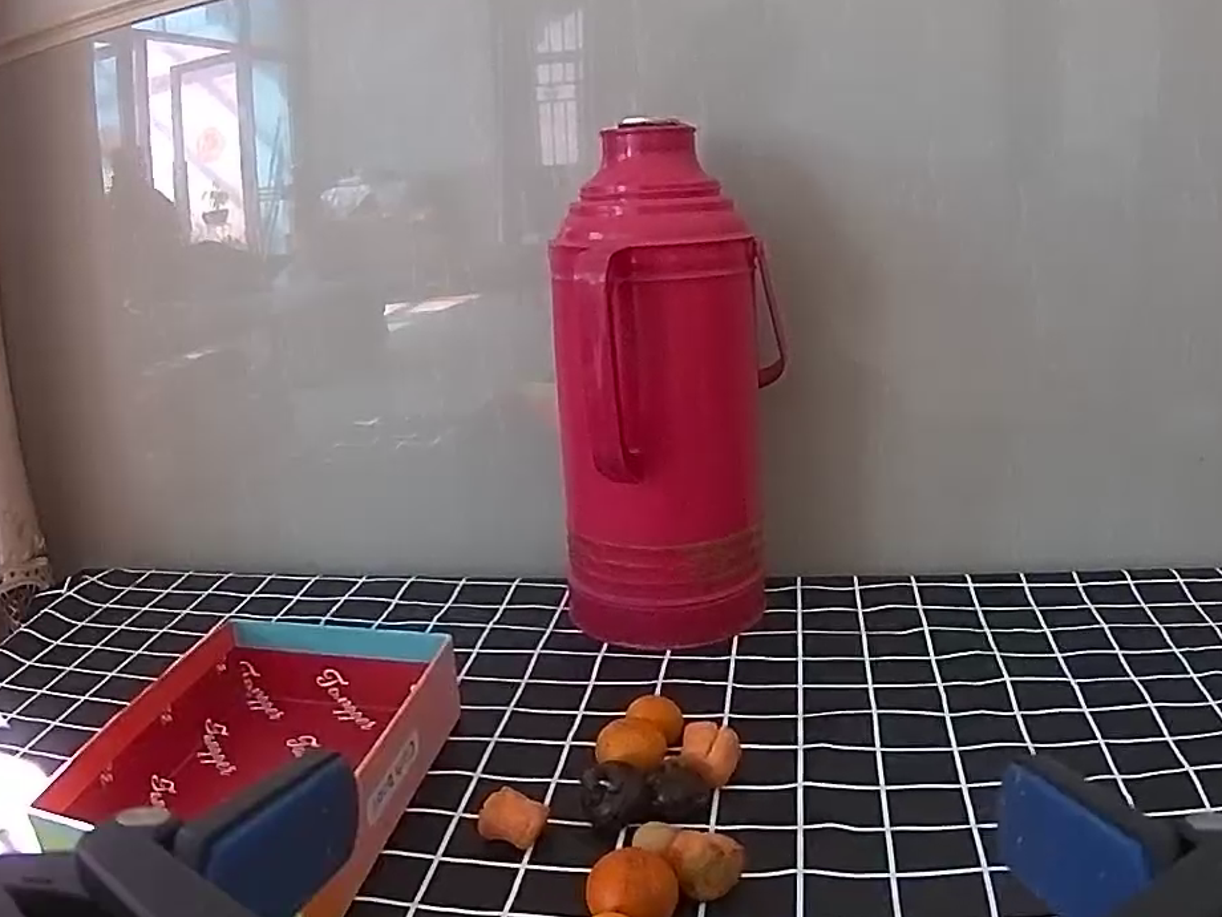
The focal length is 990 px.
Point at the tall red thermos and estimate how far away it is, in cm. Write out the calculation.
Position in the image: (663, 384)
Opposite edges: (657, 120), (685, 648)
Size in pixels = sqrt((685 - 657)^2 + (648 - 120)^2) = 529 px
Actual size: about 36.5 cm
Depth = focal length * actual size / size in pixels = 990 * 36.5 / 529 = 68.3 cm
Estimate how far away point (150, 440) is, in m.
0.844
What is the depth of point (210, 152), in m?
0.757
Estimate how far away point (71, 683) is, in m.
0.638
